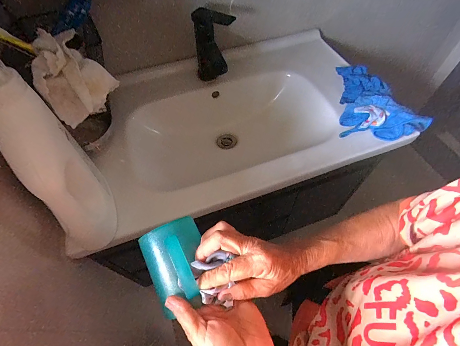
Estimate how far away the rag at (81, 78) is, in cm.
42.6
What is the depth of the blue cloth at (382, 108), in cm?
60.7
